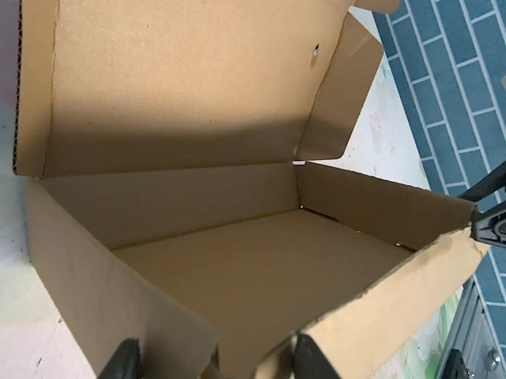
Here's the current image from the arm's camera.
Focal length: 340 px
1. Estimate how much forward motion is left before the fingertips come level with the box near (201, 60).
154 millimetres
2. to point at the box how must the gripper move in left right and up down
9 millimetres to the left and 38 millimetres up
